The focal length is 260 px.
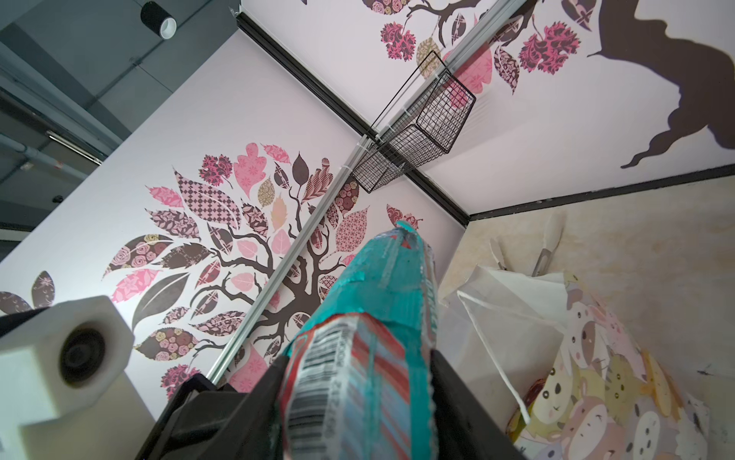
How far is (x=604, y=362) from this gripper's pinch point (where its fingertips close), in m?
0.258

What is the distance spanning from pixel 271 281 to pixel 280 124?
43.6 centimetres

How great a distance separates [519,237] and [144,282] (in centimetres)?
95.1

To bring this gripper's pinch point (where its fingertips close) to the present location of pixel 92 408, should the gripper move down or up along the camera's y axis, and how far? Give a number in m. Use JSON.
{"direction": "down", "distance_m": 0.023}

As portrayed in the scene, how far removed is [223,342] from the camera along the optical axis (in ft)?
2.209

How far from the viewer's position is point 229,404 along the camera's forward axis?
0.414ft

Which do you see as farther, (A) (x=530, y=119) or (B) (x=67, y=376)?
(A) (x=530, y=119)

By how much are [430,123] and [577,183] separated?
36.7 centimetres

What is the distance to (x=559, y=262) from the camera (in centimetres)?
53.7

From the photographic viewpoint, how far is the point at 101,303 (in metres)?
0.107

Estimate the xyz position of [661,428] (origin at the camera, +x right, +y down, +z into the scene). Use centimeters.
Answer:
(28.0, 18.1, 23.7)

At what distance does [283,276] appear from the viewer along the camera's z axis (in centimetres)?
71.1

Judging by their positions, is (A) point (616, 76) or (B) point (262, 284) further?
(B) point (262, 284)

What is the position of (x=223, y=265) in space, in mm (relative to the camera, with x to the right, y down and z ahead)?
(-360, 119, 694)

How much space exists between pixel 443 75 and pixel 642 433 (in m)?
0.547

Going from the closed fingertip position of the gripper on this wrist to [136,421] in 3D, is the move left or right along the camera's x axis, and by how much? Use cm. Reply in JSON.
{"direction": "left", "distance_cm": 10.7}

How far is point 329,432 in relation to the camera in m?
0.061

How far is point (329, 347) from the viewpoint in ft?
0.245

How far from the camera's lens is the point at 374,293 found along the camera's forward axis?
9.1 cm

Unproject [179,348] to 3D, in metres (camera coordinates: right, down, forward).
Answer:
(-0.442, 0.304, 0.642)

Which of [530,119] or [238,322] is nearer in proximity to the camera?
[530,119]

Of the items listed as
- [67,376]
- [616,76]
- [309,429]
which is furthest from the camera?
[616,76]

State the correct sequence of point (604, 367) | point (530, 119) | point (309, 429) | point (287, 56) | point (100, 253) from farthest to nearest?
point (287, 56)
point (100, 253)
point (530, 119)
point (604, 367)
point (309, 429)

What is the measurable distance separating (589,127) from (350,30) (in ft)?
1.801

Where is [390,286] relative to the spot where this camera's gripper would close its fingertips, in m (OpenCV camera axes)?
(0.013, -0.027, 0.000)

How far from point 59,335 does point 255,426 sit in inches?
3.28

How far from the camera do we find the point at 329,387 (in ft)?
0.216
